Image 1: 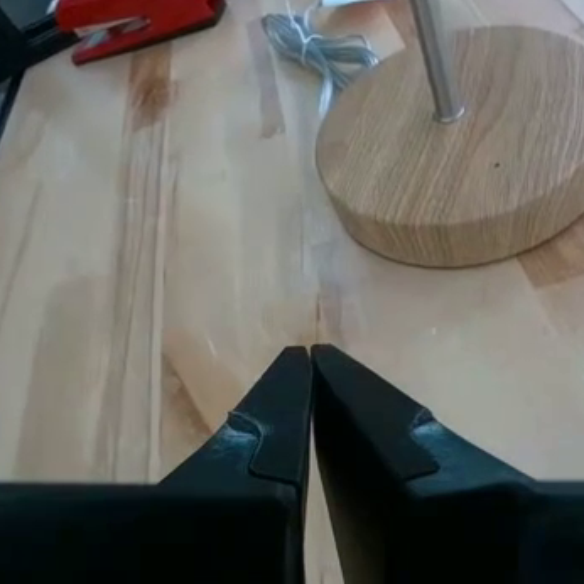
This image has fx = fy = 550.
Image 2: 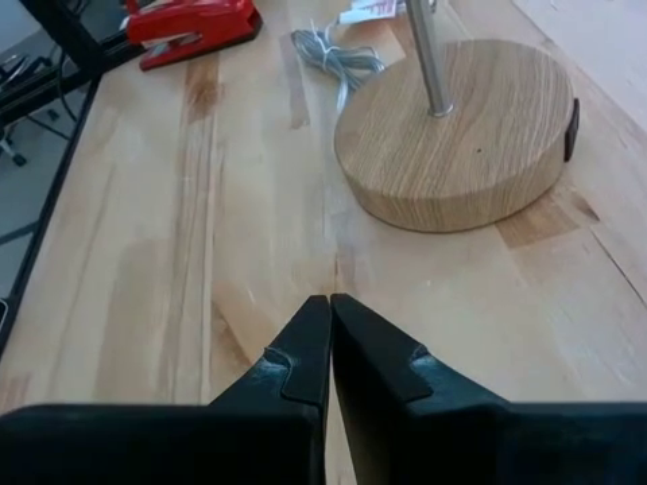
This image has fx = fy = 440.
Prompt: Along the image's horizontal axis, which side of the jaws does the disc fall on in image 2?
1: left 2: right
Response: 2

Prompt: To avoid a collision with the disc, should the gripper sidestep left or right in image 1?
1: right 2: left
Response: 2

